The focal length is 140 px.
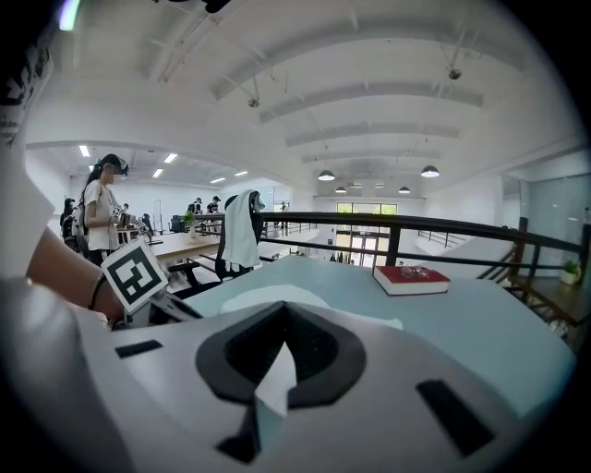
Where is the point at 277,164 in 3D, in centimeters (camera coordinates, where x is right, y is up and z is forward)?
(-42.0, 225.3, 416.8)

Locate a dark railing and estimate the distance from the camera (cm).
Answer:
[416,223], 61.8 cm

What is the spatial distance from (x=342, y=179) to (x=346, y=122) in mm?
2859

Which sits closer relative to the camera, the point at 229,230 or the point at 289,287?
the point at 289,287

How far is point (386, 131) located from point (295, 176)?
3333 mm

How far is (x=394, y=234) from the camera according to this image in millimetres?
718

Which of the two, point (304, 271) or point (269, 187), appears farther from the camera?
point (269, 187)

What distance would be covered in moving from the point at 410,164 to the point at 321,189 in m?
3.860

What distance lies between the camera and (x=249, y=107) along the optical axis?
2.550 m

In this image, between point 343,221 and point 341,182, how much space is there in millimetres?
5850

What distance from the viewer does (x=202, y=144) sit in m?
2.230

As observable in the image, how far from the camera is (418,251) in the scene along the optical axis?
496.2 cm

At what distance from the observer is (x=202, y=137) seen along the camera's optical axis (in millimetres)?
2189

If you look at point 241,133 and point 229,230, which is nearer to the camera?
point 229,230

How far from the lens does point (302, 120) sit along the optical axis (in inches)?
126.20

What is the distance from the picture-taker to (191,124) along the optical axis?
1924mm

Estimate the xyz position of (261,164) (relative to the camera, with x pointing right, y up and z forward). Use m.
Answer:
(-0.811, 1.986, 3.643)

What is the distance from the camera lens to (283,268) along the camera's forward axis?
2.149 ft
